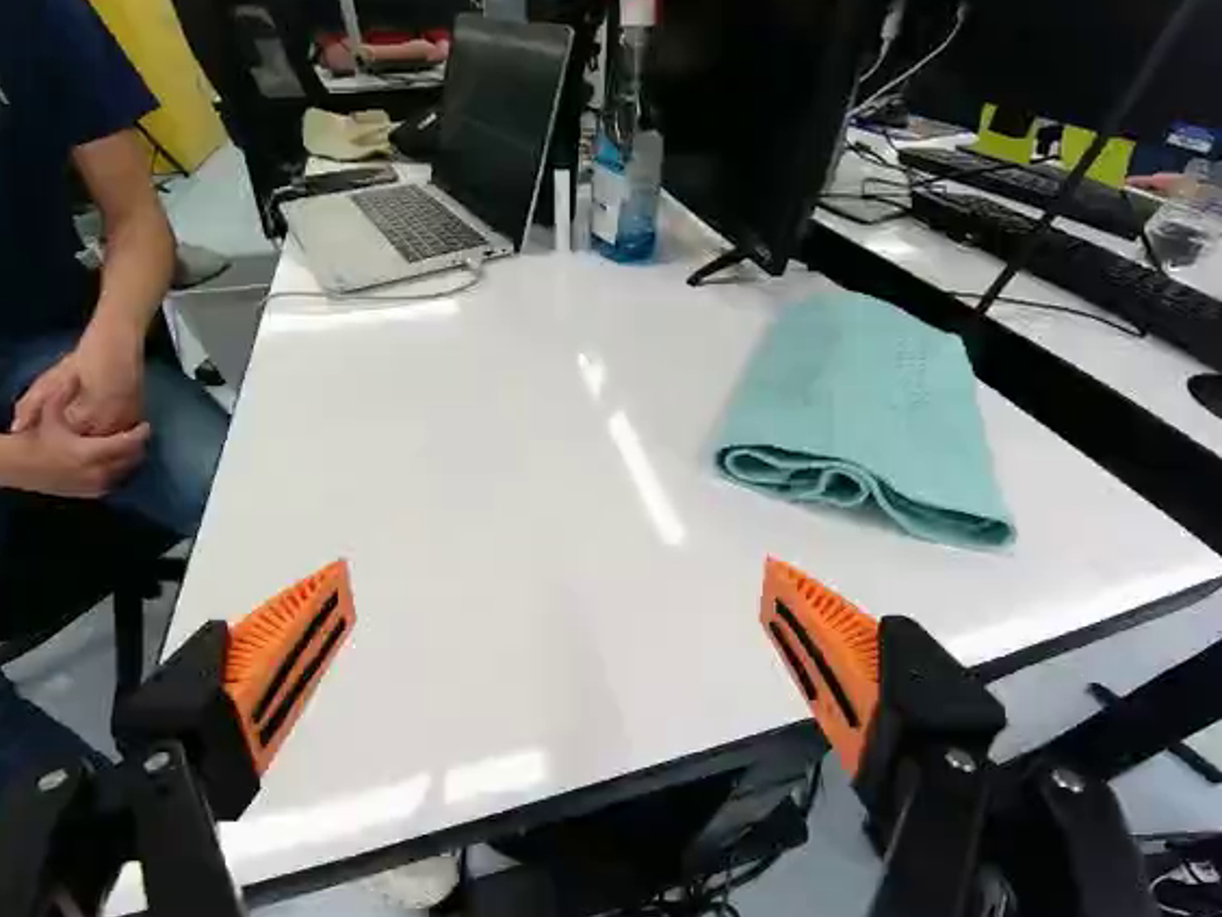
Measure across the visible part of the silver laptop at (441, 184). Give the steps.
Actual span: about 34.3 cm
Endpoints: (342, 292), (571, 46)
Span in pixels = sqrt((571 - 342)^2 + (292 - 46)^2) = 336 px
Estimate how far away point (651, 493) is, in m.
0.334
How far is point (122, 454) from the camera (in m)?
0.588
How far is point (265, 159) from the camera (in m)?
1.472
